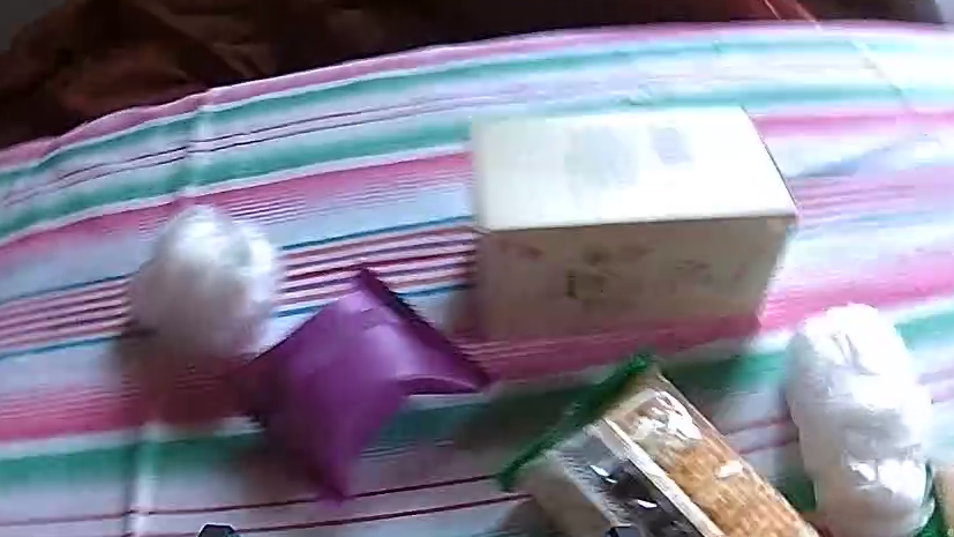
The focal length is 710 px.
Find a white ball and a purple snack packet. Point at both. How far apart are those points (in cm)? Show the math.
White ball: pixel (207, 284), depth: about 21.3 cm
Purple snack packet: pixel (322, 388), depth: about 19.6 cm
Gap in the image plane: about 5.0 cm
Depth gap = 21.3 - 19.6 = 1.7 cm
Straight-line distance = sqrt(gap in the image plane^2 + depth gap^2) = sqrt(5.0^2 + 1.7^2) = 5.3 cm
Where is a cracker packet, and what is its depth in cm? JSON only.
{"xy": [637, 456], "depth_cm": 18.2}
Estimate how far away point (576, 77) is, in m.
0.309
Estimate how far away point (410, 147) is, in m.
0.291
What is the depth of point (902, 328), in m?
0.214
